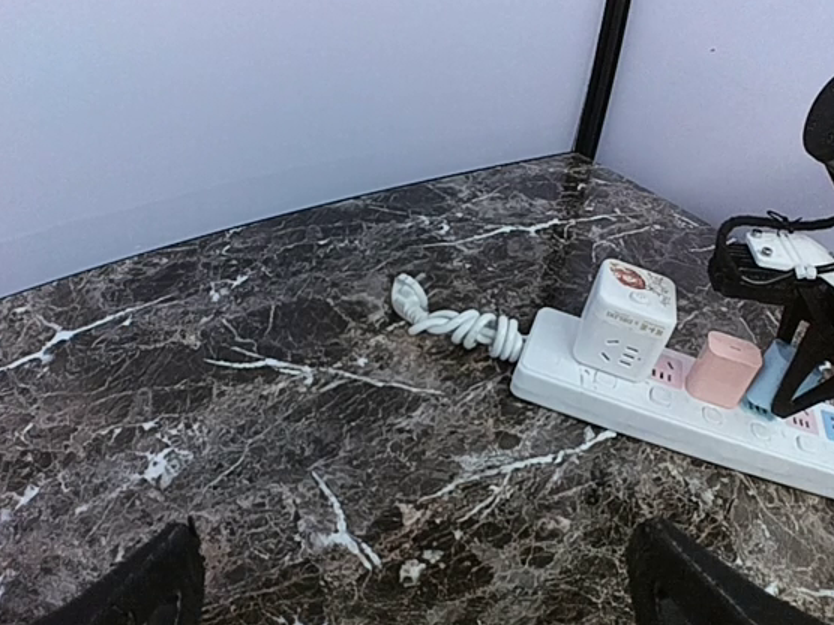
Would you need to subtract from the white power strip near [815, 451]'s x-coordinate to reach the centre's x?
yes

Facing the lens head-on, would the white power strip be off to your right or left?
left

